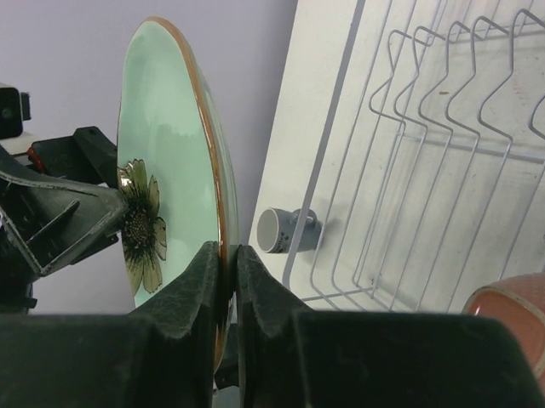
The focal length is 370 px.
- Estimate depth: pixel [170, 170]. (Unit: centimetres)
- I'd say 22.1 cm.
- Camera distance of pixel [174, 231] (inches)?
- Its depth is about 8.9 in.
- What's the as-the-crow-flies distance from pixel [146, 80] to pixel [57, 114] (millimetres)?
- Straight line: 535 mm.
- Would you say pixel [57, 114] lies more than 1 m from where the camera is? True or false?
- False
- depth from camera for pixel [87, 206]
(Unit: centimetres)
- Pixel [87, 206] sits about 22.7 cm away.
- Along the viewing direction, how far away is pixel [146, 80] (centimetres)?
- Approximately 21.5 cm.
